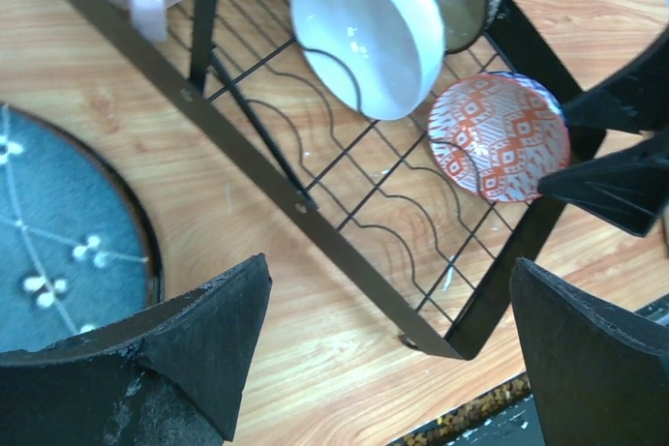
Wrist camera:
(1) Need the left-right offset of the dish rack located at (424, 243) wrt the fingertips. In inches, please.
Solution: 1.1 inches to the right
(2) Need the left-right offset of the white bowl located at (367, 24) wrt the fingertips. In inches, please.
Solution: 0.8 inches to the left
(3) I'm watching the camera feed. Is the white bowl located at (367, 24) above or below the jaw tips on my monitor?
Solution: above
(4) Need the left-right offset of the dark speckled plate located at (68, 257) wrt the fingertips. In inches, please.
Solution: 6.7 inches to the left
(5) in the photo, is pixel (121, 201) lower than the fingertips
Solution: no
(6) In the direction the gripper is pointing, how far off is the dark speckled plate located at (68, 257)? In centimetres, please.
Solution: 3.9 centimetres
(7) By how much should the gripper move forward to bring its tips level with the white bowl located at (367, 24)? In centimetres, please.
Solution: 23.2 centimetres
